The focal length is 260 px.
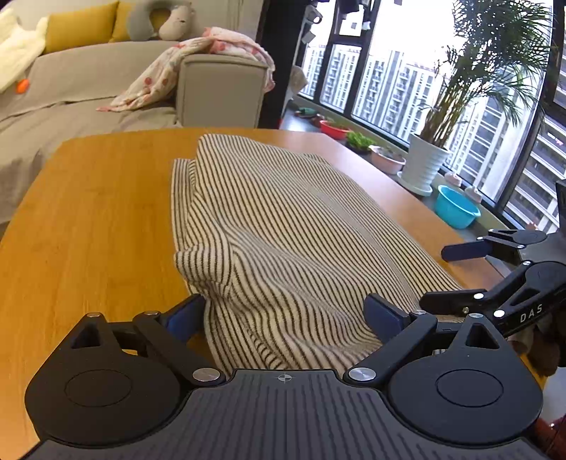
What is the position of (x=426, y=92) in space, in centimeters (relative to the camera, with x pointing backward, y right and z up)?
(-195.0, 130.8, 131.1)

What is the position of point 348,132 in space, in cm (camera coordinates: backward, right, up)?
(-250.5, 64.7, 103.8)

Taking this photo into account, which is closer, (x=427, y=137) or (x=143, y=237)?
(x=143, y=237)

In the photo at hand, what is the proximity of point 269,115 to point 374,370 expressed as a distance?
1457mm

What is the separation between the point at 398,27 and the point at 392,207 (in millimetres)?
2736

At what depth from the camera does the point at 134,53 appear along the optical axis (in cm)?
85.7

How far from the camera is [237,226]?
16.8 centimetres

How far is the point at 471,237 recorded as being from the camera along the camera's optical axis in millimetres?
1537

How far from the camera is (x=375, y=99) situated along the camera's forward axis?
8.239 feet

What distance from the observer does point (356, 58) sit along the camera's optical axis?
99.49 inches

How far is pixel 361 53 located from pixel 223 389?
3.28 metres

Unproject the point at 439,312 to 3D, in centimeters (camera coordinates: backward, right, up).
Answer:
(-17.3, 11.9, -6.0)

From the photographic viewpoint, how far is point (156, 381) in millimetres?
54

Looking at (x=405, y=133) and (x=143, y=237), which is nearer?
(x=143, y=237)

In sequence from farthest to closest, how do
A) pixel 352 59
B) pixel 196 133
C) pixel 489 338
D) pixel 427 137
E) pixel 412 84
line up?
pixel 352 59 > pixel 412 84 > pixel 427 137 > pixel 196 133 > pixel 489 338

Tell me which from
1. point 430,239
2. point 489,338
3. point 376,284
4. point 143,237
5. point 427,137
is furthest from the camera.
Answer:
point 427,137

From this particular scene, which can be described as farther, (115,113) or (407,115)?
(407,115)

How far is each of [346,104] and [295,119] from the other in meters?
0.67

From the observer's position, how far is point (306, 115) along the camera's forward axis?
125.01 inches

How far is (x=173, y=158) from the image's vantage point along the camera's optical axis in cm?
32.0

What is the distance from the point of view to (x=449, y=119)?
149.8cm

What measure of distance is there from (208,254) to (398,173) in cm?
213.8

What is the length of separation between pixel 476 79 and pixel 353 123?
160.0cm
